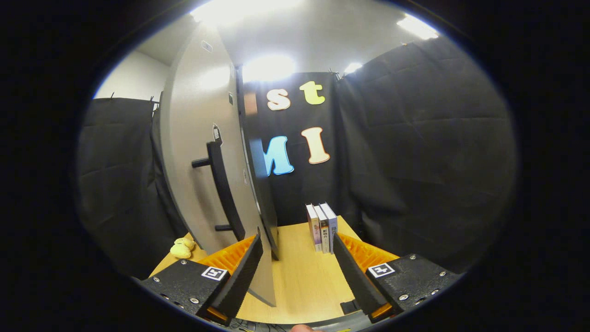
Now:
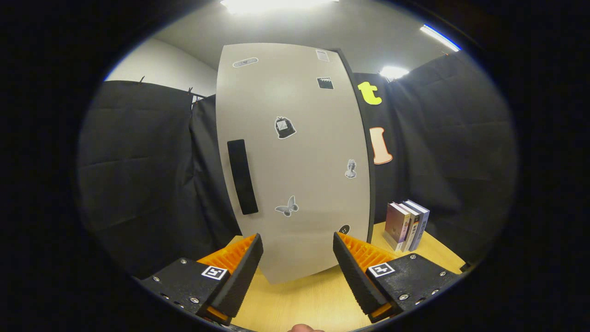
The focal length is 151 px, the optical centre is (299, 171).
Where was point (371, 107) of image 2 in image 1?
[312, 107]
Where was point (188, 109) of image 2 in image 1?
[149, 117]
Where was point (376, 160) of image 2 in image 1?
[312, 160]
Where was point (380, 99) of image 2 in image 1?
[323, 98]
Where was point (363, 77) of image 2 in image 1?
[310, 77]
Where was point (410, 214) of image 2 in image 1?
[317, 218]
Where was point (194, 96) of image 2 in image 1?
[155, 103]
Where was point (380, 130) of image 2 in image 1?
[319, 130]
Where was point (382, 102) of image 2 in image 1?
[326, 101]
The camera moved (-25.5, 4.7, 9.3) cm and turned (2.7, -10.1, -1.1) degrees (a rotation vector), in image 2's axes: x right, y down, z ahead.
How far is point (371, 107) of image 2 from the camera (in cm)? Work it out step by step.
In image 1: (312, 107)
Lens distortion: too large to triangulate
Depth: about 96.4 cm
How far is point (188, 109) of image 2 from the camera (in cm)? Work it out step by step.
In image 1: (149, 117)
Lens distortion: too large to triangulate
Depth: about 86.9 cm
